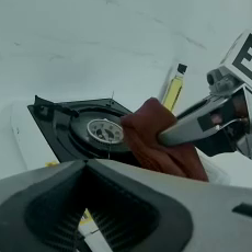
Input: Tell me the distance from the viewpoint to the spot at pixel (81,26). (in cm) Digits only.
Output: 28.6
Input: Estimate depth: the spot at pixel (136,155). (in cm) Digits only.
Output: 25.1
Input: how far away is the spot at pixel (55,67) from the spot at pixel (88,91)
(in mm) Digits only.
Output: 115
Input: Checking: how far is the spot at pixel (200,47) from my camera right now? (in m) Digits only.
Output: 0.751
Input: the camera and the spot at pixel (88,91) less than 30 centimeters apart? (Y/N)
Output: N
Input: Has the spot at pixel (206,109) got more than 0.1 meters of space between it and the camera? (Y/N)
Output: Y
